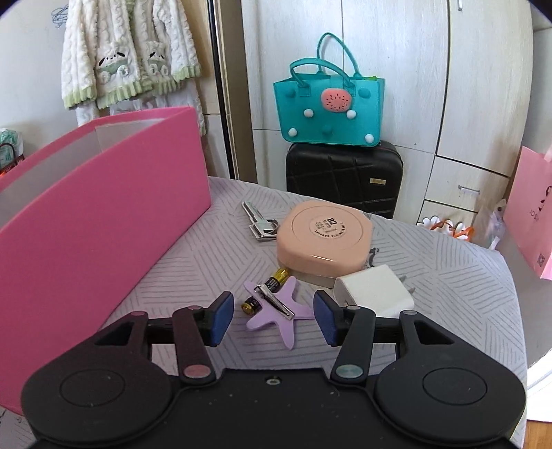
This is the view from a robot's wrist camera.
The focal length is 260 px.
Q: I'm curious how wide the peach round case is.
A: About 7.1 centimetres.
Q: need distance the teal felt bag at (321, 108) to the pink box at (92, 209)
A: About 68.3 centimetres.
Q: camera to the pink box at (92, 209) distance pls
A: About 14.3 centimetres.
